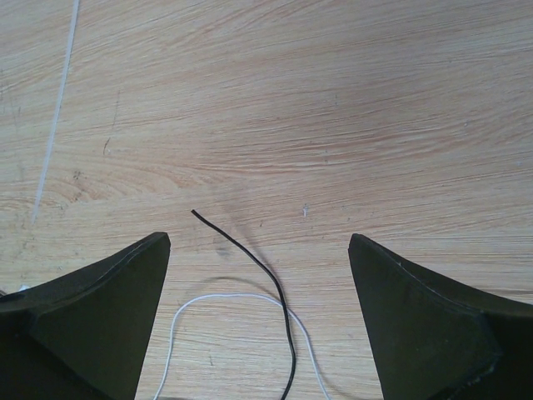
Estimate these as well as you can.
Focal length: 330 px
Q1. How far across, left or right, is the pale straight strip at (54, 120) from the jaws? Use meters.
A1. left 0.204 m

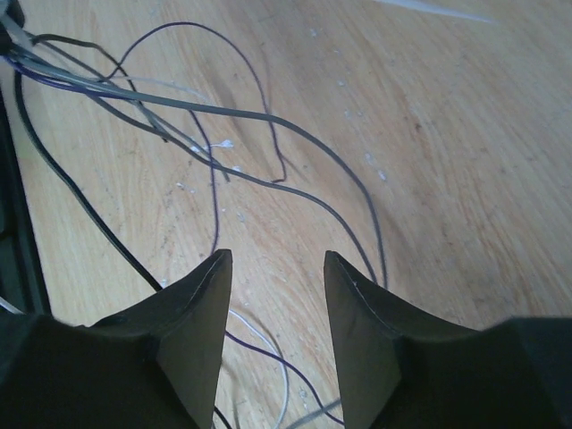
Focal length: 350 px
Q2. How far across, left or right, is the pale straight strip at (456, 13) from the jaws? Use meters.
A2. right 0.124 m

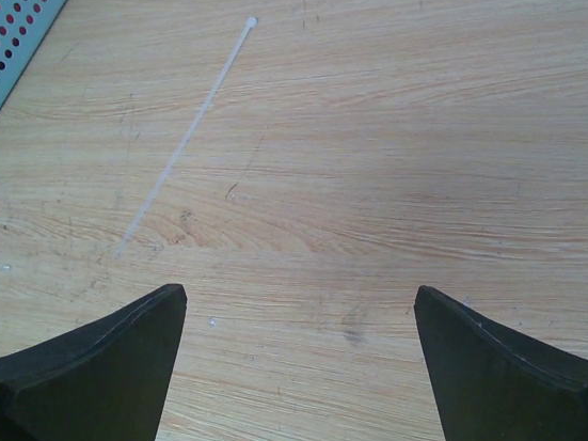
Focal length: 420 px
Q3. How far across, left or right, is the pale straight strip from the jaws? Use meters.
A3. left 0.058 m

